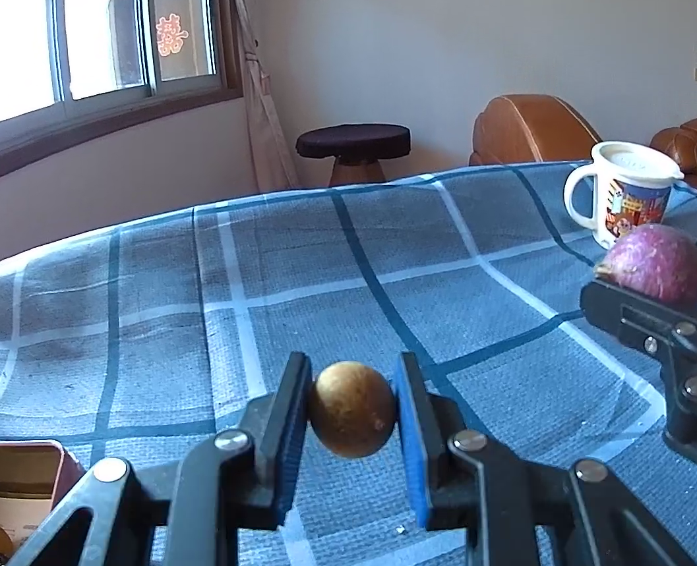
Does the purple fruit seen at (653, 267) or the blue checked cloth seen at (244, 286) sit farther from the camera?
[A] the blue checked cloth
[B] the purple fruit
A
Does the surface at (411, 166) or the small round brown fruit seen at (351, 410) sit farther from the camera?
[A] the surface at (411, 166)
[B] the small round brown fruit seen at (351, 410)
A
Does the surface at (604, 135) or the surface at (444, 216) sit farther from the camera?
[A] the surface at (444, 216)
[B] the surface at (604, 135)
B
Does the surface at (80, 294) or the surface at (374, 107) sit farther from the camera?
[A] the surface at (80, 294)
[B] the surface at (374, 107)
B
